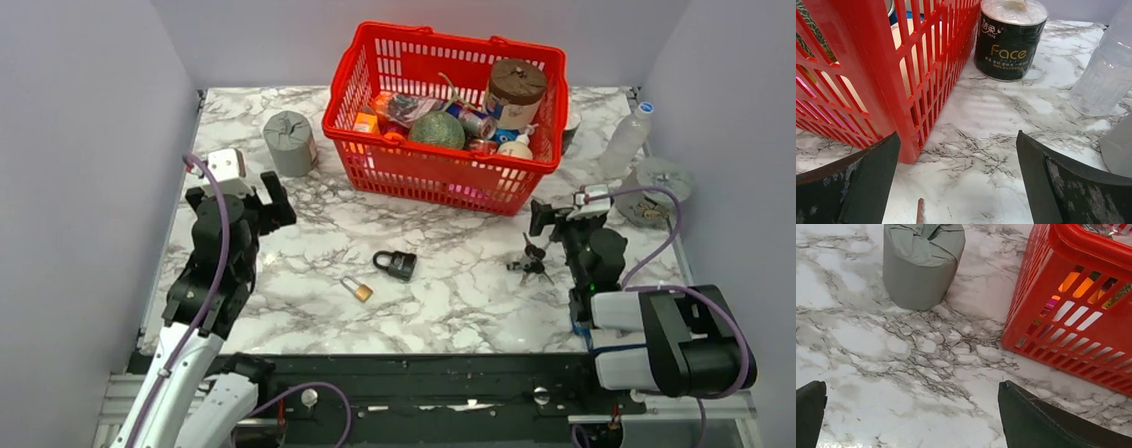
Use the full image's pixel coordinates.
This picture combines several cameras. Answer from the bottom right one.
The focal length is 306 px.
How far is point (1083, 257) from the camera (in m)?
0.244
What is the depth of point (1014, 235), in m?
0.566
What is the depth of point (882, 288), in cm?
47.5
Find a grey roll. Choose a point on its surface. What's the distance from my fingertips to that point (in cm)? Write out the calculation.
Where the fingertips would meet: at (911, 387), depth ≈ 14.9 cm
Grey roll: at (923, 251), depth ≈ 36.9 cm
Forward = object depth - fingertip depth = 36.9 - 14.9 = 22.0 cm
Right of the fingertips ≈ 0.5 cm
Down from the fingertips ≈ -13.6 cm
Straight-line distance = √(forward² + right² + down²) = √(22.0² + 0.5² + (-13.6)²) = 25.9 cm
